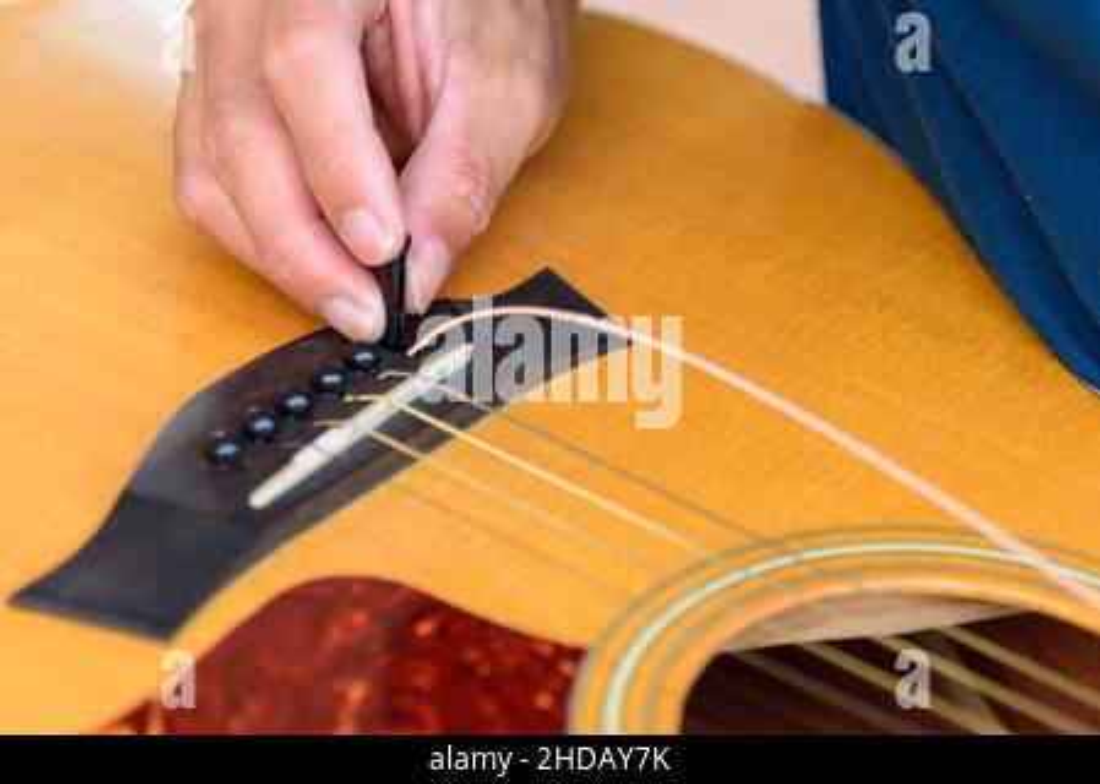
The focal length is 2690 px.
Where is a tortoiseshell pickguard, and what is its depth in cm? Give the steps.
Pixel: (371, 672)
Edges: (106, 731), (576, 667)
Size in pixels = sqrt((576 - 106)**2 + (731 - 667)**2) = 474 px
Real size ~ 10.0 cm
Distance = focal length * real size / size in pixels = 2690 * 10.0 / 474 = 56.8 cm
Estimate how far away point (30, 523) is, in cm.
60.2
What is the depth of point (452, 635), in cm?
57.5
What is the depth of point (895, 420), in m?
0.645
